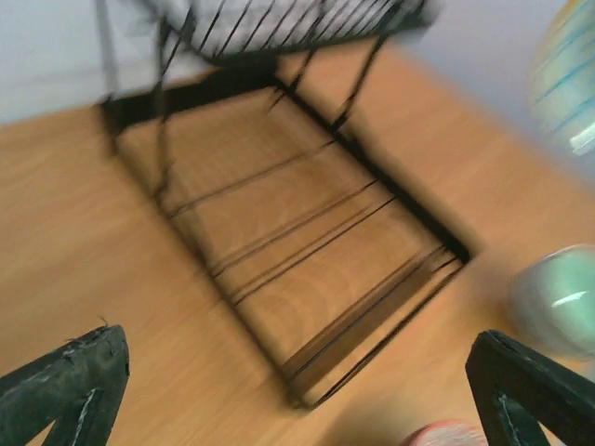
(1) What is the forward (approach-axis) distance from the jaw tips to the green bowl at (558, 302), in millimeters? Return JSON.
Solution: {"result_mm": 253}
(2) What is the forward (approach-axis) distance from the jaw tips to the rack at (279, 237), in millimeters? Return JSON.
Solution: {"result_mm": 309}
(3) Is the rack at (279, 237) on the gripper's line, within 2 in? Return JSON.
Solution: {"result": false}
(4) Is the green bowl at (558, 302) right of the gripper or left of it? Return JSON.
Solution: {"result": "right"}
